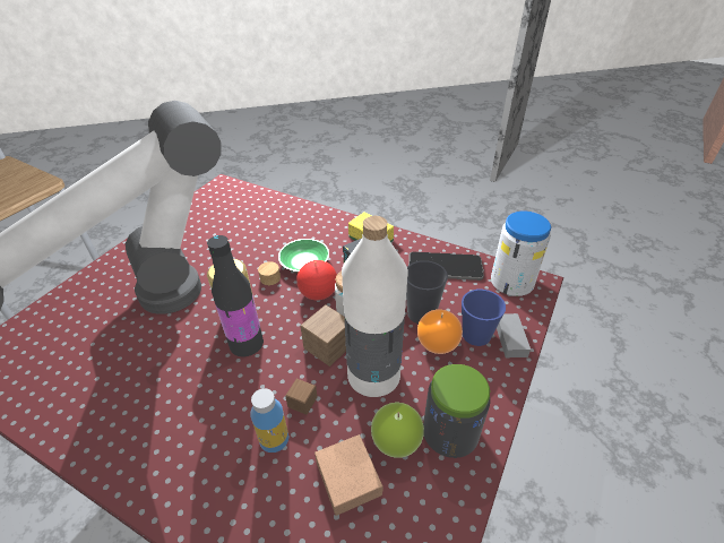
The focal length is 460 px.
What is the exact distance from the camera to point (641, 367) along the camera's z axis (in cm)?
164.9

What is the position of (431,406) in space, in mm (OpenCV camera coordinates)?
(93, 180, 616)

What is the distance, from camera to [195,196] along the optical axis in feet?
3.883

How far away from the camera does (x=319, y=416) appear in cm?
71.6

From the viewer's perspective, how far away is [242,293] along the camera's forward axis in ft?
2.354

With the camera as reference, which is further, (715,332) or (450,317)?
(715,332)

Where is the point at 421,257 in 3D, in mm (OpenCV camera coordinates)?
(126, -30, 982)

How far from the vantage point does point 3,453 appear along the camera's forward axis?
4.728 ft

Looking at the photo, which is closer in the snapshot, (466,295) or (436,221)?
(466,295)

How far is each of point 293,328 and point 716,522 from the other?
1.308m

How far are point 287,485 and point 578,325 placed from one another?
1496 mm

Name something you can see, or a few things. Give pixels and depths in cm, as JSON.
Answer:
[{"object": "block", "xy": [325, 335], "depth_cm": 75.6}, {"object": "bottle", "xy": [375, 311], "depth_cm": 60.7}]

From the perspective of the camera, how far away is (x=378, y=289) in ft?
1.914

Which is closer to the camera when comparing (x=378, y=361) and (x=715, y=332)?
(x=378, y=361)

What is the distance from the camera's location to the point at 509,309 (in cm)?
87.8

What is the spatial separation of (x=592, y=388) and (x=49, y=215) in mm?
1615

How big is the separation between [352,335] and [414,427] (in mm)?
151

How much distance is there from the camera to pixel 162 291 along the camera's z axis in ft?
2.787
